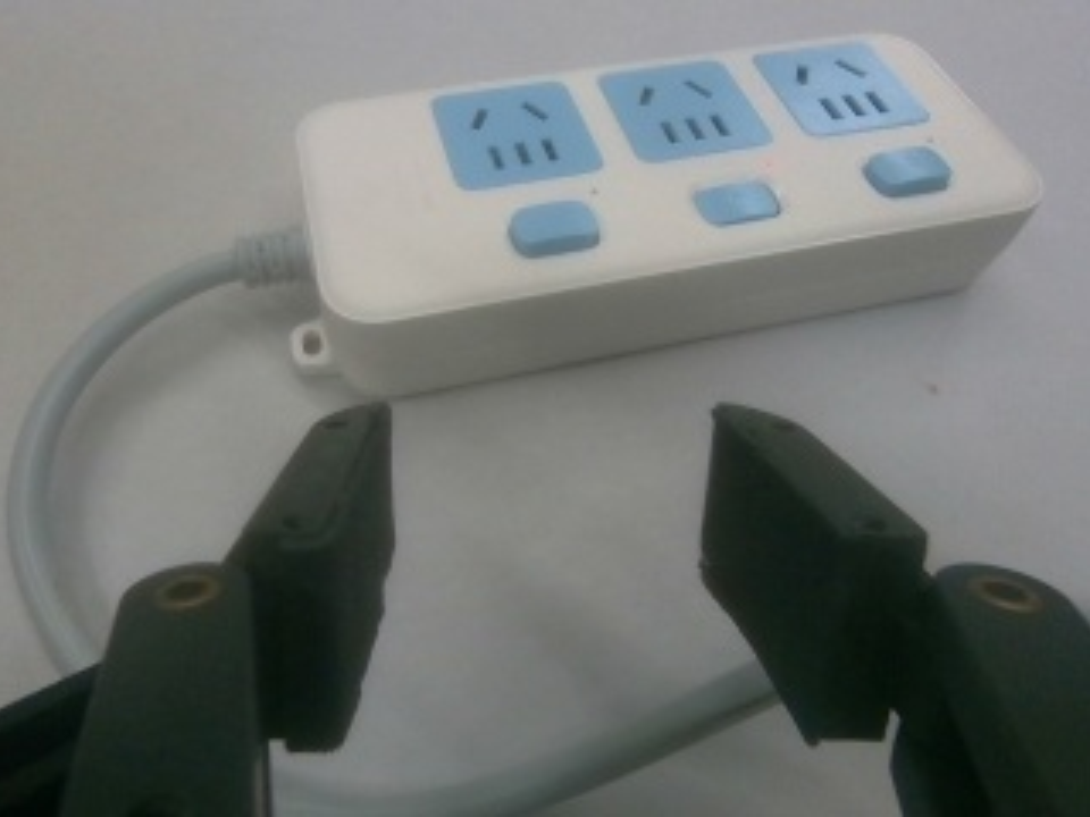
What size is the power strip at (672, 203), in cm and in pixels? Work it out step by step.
Actual size ~ 16.5 cm
Edge pixels: (313, 257), (1017, 152)
Size in pixels = sqrt((1017 - 313)**2 + (257 - 152)**2) = 712 px
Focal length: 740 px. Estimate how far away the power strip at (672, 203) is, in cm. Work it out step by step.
Distance from the camera = focal length * actual size / size in pixels = 740 * 16.5 / 712 = 17.1 cm
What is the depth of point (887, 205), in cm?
16.3
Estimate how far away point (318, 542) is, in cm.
7.0
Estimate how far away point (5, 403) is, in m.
0.17
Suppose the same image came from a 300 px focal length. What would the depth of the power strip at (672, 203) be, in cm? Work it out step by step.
Distance from the camera = focal length * actual size / size in pixels = 300 * 16.5 / 712 = 7.0 cm
